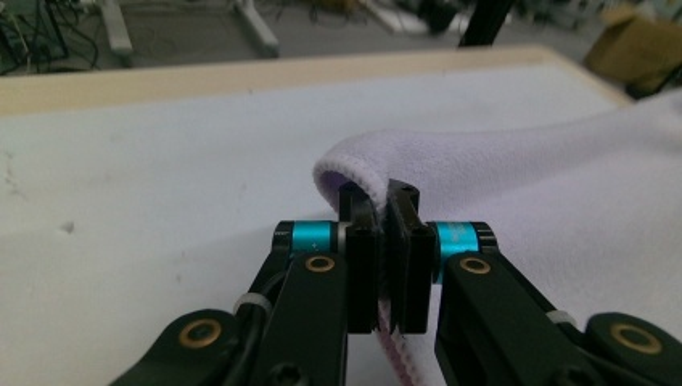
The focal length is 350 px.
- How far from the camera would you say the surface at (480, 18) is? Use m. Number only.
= 1.188
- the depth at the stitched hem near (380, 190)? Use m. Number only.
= 0.097
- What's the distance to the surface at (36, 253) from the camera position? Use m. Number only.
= 0.151
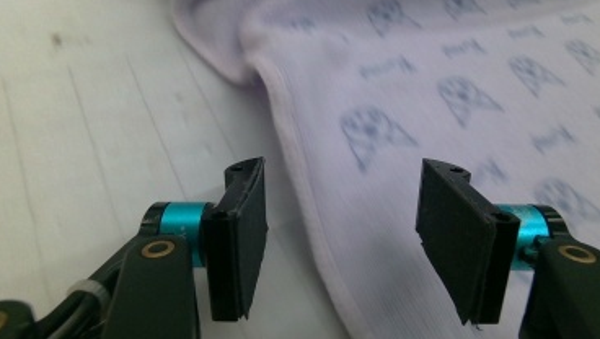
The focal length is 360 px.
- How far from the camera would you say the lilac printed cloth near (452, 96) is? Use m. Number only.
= 0.162
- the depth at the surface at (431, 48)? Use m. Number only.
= 0.179
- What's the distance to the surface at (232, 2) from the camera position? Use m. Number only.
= 0.150
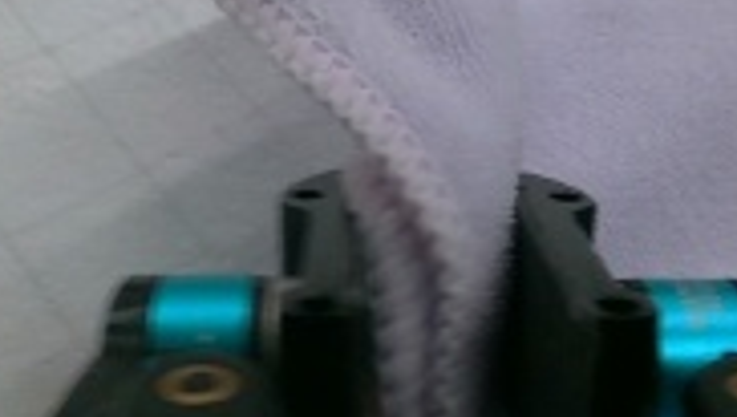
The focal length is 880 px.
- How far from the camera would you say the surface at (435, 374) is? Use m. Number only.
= 0.086
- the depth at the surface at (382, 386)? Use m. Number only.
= 0.085
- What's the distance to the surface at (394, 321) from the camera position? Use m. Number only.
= 0.087
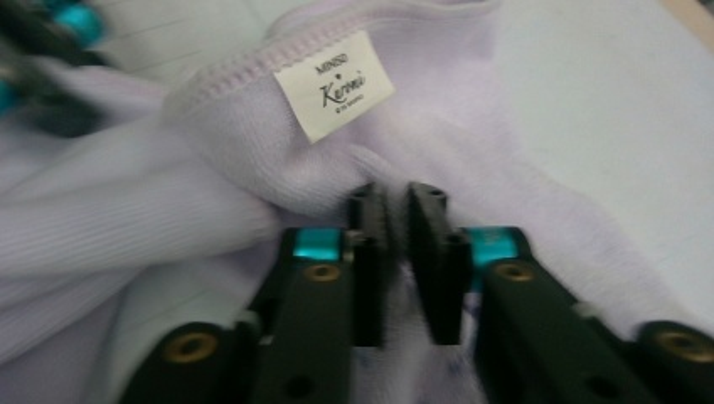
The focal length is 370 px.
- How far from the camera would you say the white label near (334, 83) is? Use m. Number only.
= 0.126
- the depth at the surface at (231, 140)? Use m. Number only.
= 0.103
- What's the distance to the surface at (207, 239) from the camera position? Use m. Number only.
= 0.096
